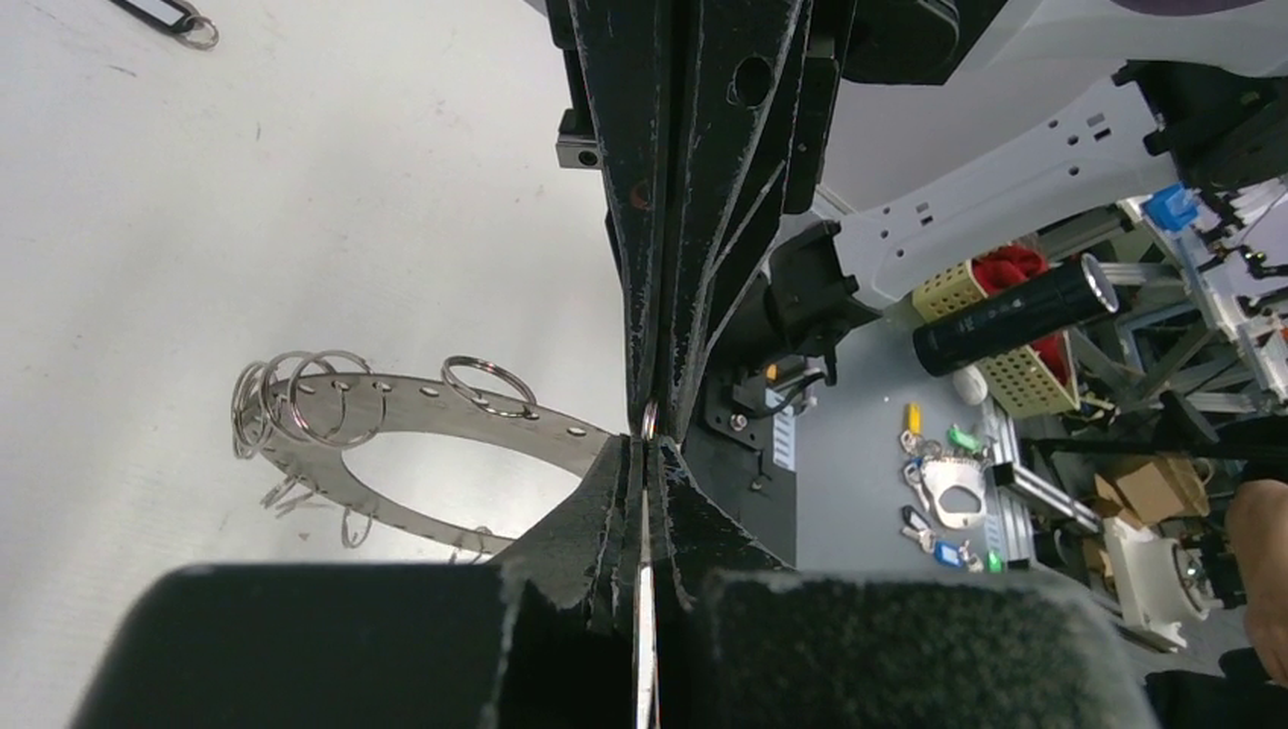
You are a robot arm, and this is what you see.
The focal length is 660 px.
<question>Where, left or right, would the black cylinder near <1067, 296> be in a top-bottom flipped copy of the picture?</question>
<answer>right</answer>
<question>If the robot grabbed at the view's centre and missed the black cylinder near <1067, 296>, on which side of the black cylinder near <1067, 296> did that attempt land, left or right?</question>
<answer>left</answer>
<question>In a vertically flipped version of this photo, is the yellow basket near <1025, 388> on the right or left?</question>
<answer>right</answer>
